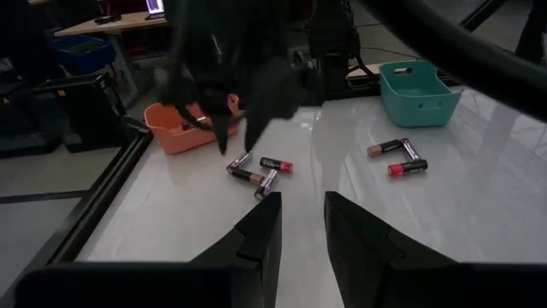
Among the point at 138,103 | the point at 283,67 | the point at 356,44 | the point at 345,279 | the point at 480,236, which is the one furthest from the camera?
the point at 138,103

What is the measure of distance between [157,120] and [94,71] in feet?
9.547

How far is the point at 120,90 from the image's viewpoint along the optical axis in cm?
292.3

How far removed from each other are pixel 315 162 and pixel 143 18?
2786 mm

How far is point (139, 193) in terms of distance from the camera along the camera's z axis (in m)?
0.399

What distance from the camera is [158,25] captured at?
7.685ft

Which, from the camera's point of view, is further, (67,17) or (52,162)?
(67,17)

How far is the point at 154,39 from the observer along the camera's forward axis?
9.587 ft

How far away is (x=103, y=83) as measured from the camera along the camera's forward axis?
2.063 metres

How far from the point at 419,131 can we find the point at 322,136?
0.153 meters

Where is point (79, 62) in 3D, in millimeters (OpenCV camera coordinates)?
(-1893, -915, 2655)

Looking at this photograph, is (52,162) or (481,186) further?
(52,162)

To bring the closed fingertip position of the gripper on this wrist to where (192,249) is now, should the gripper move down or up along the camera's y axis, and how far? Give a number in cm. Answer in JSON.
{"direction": "down", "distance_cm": 8.5}

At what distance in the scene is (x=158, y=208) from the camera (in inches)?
14.55

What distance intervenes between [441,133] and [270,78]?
1.051 feet

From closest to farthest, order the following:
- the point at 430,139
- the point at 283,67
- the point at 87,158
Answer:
the point at 283,67, the point at 430,139, the point at 87,158

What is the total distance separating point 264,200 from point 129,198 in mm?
365

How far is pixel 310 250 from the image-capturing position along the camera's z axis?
29.1cm

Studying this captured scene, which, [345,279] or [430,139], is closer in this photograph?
[345,279]

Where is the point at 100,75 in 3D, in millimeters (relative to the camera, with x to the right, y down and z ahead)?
(-1326, -613, 2081)

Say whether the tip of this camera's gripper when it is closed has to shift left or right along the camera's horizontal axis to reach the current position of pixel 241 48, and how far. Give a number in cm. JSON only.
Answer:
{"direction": "left", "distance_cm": 4.1}

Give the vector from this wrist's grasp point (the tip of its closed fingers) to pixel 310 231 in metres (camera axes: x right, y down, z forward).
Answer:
(0.030, 0.065, 0.201)

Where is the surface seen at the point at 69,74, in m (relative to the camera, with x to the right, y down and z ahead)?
(-2.062, -0.819, 2.747)

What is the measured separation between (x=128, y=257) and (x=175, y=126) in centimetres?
27.5

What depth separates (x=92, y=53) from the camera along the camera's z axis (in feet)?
8.943

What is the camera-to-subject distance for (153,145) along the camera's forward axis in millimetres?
505

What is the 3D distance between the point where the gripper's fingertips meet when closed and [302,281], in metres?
0.186
